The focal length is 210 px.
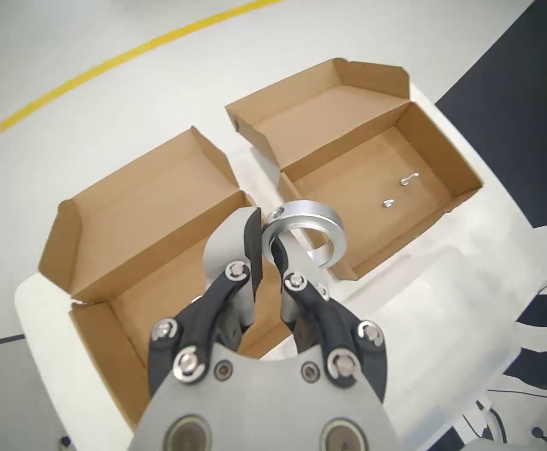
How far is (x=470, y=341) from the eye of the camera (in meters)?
0.349

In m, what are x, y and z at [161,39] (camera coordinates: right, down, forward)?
(-0.798, -1.430, 1.444)

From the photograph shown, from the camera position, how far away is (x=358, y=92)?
464 millimetres

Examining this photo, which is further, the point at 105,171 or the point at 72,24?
the point at 72,24

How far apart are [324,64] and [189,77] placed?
4.110ft

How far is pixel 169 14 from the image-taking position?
4.978 ft

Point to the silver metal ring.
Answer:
[304, 230]

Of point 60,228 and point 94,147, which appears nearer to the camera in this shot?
point 60,228

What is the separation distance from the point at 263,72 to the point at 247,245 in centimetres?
169.0

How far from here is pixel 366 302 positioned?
0.363m

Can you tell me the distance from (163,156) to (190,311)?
19.05 inches

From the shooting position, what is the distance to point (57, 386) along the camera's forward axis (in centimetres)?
31.4

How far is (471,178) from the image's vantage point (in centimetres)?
36.2

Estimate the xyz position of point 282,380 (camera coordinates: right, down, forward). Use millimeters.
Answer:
(4, 43, 56)

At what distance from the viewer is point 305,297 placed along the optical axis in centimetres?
8.1

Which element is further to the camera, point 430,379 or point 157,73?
point 157,73

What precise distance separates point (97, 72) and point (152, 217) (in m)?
1.806

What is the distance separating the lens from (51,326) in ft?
1.113
